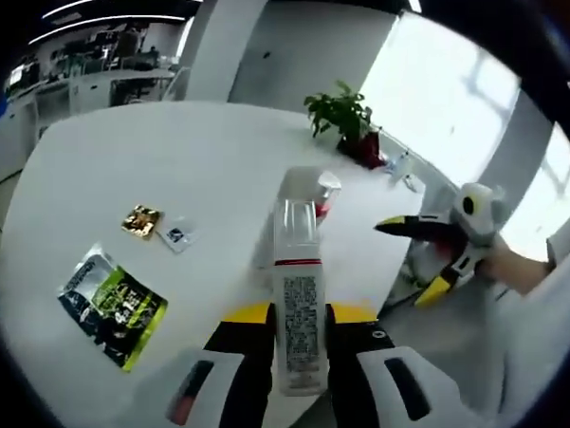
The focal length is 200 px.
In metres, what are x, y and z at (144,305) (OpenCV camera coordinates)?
(-0.181, 0.117, 0.192)

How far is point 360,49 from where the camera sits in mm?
1789

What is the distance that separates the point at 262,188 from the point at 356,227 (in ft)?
0.87

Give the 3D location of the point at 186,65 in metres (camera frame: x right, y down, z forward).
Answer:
(-1.368, -2.029, 1.936)

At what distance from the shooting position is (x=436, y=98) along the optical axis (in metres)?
1.48

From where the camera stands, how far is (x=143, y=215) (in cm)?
29.2

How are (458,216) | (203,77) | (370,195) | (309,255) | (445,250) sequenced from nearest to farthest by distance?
(309,255)
(458,216)
(445,250)
(370,195)
(203,77)

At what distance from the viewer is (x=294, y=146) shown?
0.81 meters

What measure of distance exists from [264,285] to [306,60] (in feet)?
9.98

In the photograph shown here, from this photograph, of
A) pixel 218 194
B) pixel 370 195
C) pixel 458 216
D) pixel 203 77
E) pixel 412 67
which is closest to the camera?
pixel 458 216

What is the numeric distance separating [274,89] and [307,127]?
2.07 meters

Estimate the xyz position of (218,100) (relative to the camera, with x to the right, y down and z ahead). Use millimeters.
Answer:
(-1008, -1705, 2556)

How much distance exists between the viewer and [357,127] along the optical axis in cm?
86.2

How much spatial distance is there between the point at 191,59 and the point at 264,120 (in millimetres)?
2114

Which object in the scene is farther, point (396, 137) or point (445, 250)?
point (396, 137)

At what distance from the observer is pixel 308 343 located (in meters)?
0.09

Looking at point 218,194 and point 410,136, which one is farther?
point 410,136

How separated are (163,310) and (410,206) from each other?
101.6 centimetres

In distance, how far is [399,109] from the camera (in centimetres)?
183.4

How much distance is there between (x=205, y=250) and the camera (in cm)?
29.9

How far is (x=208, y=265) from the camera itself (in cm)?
28.1

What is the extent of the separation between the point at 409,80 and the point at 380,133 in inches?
31.82
